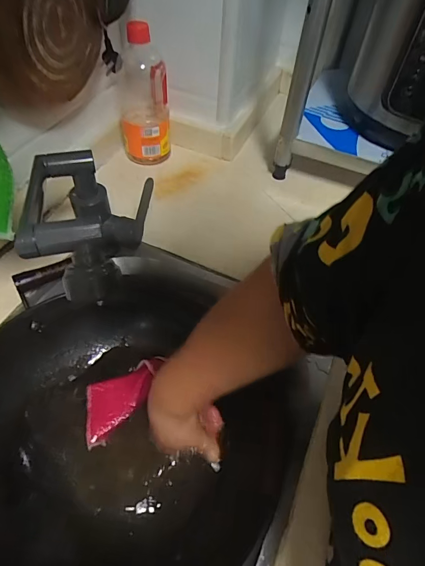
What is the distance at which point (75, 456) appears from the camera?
452 mm

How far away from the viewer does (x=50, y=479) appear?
0.43 metres

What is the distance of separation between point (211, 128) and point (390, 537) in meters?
0.68

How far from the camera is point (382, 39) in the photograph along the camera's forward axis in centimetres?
54.6

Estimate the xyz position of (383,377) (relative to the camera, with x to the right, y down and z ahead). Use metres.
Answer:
(0.089, 0.049, 0.190)

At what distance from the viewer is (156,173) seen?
0.70m

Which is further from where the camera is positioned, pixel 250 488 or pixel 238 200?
pixel 238 200

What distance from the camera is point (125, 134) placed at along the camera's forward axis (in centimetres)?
68.1

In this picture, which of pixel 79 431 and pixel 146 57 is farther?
pixel 146 57

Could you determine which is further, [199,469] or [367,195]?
[199,469]

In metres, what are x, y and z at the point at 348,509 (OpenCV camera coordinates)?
(0.072, 0.120, 0.194)

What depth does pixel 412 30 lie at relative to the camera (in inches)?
19.09

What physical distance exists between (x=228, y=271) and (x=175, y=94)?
364 millimetres

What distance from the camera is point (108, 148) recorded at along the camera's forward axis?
0.71 metres

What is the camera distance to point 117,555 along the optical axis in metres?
0.39

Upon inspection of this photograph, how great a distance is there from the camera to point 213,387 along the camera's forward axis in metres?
0.37

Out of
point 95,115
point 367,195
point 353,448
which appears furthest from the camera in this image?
point 95,115

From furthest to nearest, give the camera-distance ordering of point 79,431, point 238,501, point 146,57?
point 146,57
point 79,431
point 238,501

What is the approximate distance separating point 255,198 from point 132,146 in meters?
0.25

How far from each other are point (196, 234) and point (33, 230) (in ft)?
1.15

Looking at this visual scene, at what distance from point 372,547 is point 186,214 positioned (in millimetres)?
536

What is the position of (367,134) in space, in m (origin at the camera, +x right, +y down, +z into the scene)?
(0.266, -0.256, 0.629)

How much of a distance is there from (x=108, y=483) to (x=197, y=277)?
28.7 centimetres
